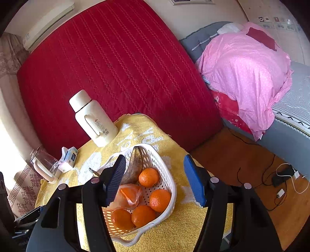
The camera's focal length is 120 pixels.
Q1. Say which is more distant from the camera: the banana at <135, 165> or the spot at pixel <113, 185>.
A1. The banana at <135, 165>.

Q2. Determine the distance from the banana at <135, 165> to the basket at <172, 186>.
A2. ~109 mm.

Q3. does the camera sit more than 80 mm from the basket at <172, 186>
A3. Yes.

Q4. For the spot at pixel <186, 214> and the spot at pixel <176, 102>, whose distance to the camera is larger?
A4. The spot at pixel <176, 102>.

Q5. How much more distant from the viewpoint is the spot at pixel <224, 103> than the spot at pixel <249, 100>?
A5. ~332 mm.

